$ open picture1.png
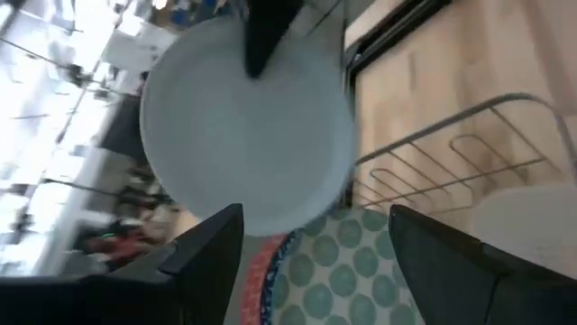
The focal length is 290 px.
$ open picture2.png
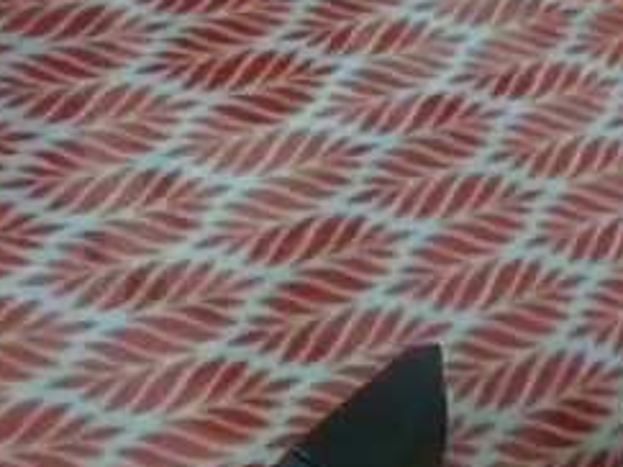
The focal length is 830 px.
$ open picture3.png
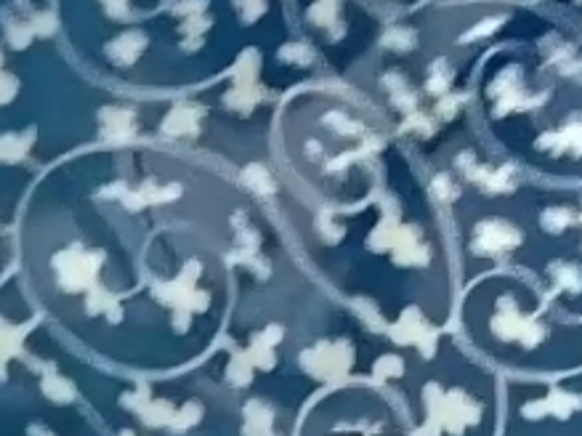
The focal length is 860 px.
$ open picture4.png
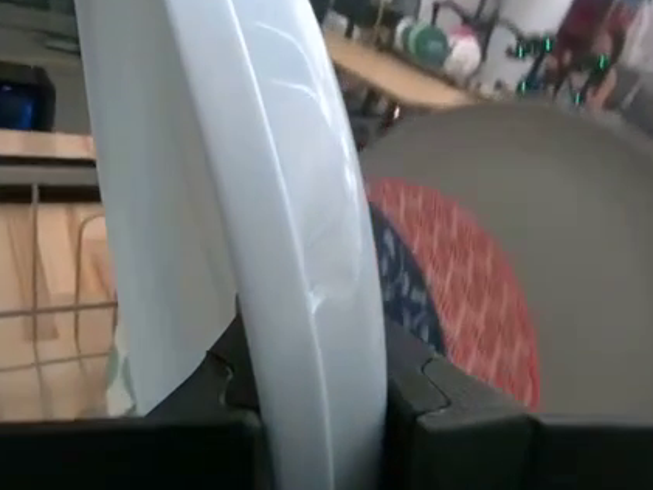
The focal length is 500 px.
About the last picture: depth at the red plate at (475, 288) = 244 mm
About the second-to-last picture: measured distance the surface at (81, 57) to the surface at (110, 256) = 29 mm
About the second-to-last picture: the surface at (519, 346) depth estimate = 128 mm
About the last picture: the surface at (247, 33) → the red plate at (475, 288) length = 204 mm
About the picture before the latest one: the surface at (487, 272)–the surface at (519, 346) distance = 12 mm
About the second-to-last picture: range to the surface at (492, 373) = 125 mm
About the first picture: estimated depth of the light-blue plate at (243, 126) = 276 mm
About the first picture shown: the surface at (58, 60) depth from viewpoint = 3184 mm
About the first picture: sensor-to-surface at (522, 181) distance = 322 mm
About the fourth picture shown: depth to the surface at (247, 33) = 62 mm
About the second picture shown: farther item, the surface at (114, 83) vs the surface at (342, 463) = the surface at (114, 83)
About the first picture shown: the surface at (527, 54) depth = 363 mm
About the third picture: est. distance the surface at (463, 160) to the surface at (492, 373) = 34 mm
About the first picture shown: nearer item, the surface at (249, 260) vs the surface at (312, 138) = the surface at (312, 138)
